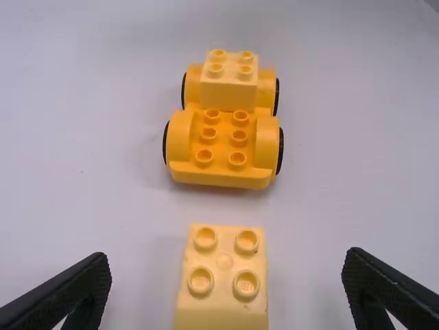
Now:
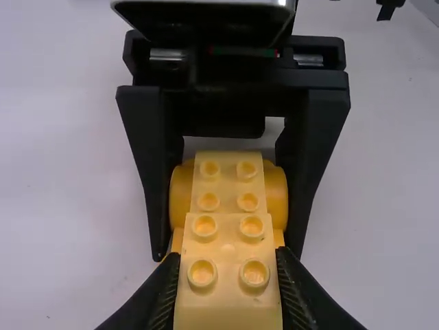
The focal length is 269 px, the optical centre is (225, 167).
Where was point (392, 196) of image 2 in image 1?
[369, 110]
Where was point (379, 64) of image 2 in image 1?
[373, 27]
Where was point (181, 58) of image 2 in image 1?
out of view
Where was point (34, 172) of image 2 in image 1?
[78, 78]
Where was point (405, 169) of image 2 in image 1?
[383, 94]
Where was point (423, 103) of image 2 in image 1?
[407, 54]
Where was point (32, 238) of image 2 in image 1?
[78, 115]
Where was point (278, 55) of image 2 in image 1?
out of view
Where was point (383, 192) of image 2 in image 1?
[362, 107]
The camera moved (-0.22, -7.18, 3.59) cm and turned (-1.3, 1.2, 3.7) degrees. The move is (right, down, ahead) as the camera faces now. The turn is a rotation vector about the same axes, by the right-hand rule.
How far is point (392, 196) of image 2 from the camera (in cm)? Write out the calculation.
Same point in image 1: (369, 110)
Lens distortion: small
Corrected for the turn = (369, 110) rotated by (1.3, -1.2, -3.7) degrees = (358, 95)
Shift in y = 95 - 196 = -101 px
Pixels from centre = 95 - 167 = -72 px
Depth = (focal length · move down - pixels from centre · move ahead) / shift = (269 · (-7.18) - (-72) · 3.59) / (-101) = (-1931.42 - (-258.48)) / (-101) = -1672.94 / (-101) = 16.6 cm
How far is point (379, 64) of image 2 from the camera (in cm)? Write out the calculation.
Same point in image 1: (373, 27)
Lens distortion: small
Corrected for the turn = (373, 27) rotated by (1.3, -1.2, -3.7) degrees = (358, 12)
Shift in y = 12 - 64 = -52 px
Pixels from centre = 12 - 167 = -155 px
Depth = (focal length · move down - pixels from centre · move ahead) / shift = (269 · (-7.18) - (-155) · 3.59) / (-52) = (-1931.42 - (-556.45)) / (-52) = -1374.97 / (-52) = 26.4 cm
